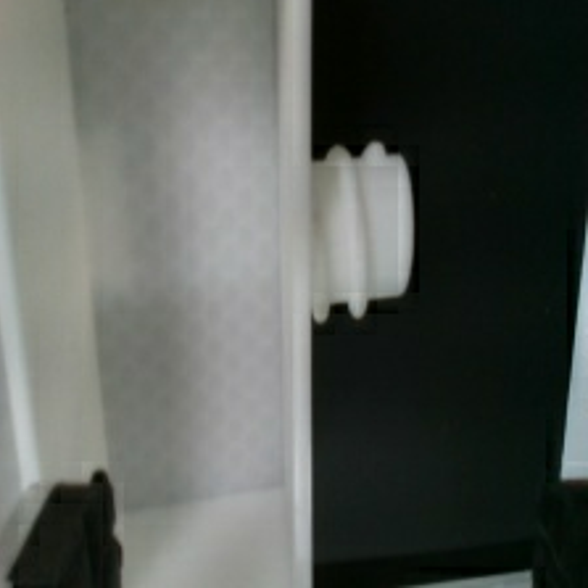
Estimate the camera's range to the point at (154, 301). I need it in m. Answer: About 0.132 m.
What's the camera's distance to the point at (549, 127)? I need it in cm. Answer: About 13.7 cm.
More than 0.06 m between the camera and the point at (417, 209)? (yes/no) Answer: Yes.
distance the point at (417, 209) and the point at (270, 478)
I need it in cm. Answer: About 7.2 cm.
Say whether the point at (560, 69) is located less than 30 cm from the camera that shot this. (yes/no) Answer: Yes.
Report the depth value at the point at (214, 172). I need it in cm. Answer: About 12.7 cm.
